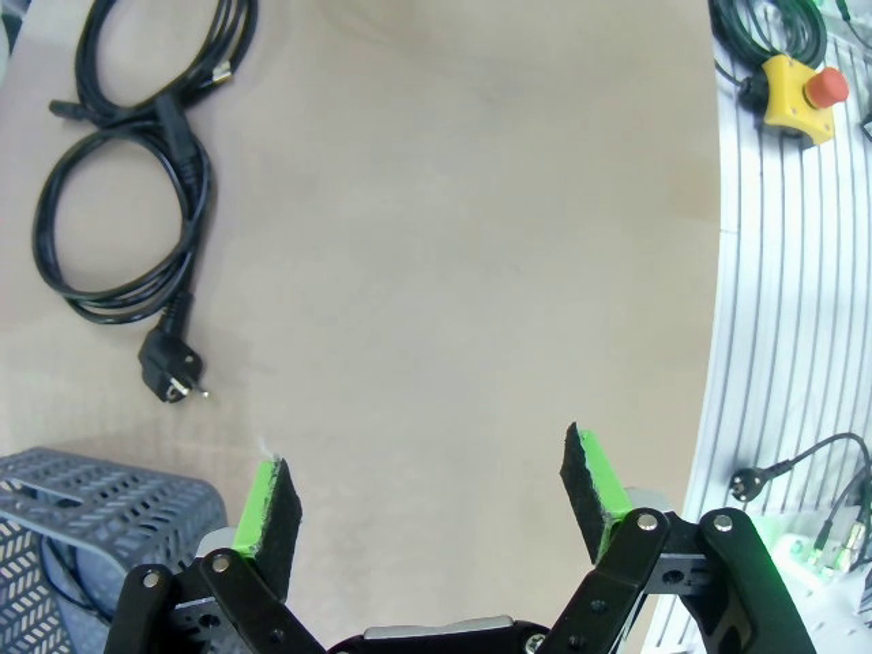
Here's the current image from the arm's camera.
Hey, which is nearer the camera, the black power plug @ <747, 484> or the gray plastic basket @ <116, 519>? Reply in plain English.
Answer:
The gray plastic basket is nearer the lens.
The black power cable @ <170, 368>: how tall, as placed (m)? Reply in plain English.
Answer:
Its top is 0.036 m up.
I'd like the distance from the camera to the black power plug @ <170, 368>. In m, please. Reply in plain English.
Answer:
0.264 m or so.
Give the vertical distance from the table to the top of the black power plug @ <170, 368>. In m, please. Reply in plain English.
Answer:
It reaches 0.031 m.
